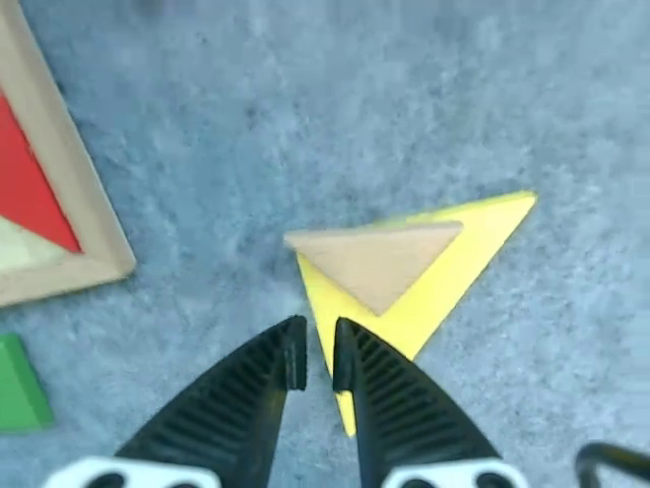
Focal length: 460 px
The distance of the tan triangle located at column 377, row 260 from the point at column 464, row 284 is about 0.029 m.
The z-distance from the camera to the tan triangle located at column 377, row 260 is 0.129 m.
Of the two, the point at column 38, row 286 and the point at column 506, row 441, the one nearest the camera is the point at column 38, row 286.
